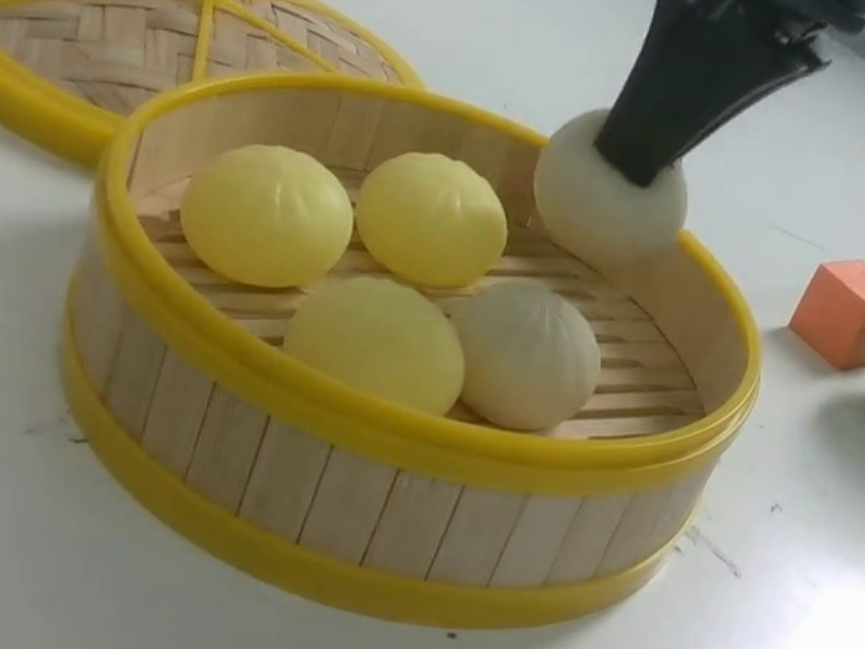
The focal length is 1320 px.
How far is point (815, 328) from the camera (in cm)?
60.9
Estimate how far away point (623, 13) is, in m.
0.968
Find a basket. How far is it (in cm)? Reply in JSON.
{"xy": [359, 517], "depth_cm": 35.6}
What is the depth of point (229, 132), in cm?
47.1
